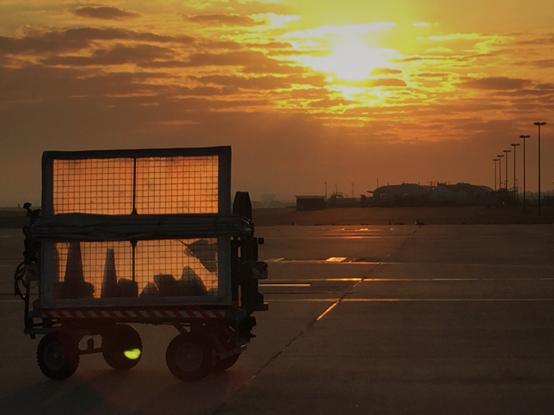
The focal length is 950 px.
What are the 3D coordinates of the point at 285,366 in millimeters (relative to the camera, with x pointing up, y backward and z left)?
(-2148, -12843, -119)

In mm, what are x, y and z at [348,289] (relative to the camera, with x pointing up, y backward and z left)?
(-2088, -24168, -1825)

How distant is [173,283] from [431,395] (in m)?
3.60

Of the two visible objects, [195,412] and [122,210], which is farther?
[122,210]

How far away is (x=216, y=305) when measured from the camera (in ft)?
39.7

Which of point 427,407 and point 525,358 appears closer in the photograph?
point 427,407

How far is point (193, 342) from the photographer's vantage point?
39.1 ft

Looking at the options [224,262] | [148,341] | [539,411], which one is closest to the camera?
[539,411]

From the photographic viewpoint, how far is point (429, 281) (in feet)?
85.9

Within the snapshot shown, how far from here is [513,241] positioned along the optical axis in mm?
47768

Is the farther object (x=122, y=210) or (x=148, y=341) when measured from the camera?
(x=148, y=341)

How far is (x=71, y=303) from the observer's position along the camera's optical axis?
12363 mm

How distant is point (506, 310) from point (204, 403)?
10.4 metres

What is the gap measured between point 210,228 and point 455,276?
16.8 m

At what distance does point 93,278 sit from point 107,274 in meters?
0.20

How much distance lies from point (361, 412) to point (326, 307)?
1022cm

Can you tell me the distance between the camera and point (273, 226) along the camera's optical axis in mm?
77056

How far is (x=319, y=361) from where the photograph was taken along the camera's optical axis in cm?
1318

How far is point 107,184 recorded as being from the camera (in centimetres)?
1261

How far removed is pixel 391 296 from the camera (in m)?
22.4

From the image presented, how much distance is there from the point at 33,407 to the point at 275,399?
266 cm

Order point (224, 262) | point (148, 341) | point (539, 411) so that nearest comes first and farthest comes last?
point (539, 411), point (224, 262), point (148, 341)

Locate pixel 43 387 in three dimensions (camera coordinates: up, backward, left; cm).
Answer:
(-221, -1162, 287)
